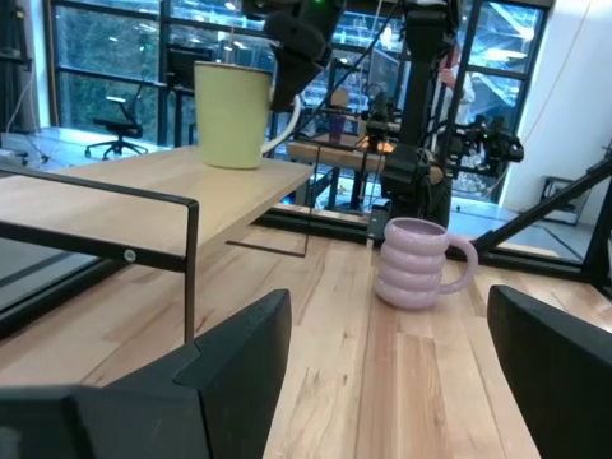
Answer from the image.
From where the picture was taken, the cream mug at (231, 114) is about 0.50 m away.
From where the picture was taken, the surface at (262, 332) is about 0.08 m away.
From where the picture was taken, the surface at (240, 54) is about 4.01 m away.
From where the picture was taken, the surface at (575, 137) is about 3.82 m away.
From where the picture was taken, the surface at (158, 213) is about 0.32 m away.
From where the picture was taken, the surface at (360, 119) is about 2.67 m away.
